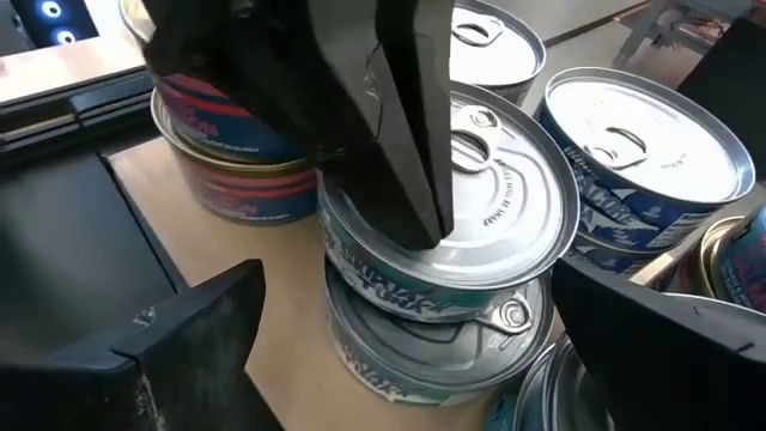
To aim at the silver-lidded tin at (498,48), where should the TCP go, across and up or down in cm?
4.5 cm to the right, then 6.5 cm up
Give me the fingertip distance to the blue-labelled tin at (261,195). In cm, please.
8.4 cm
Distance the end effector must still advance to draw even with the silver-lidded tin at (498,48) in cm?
10.9 cm
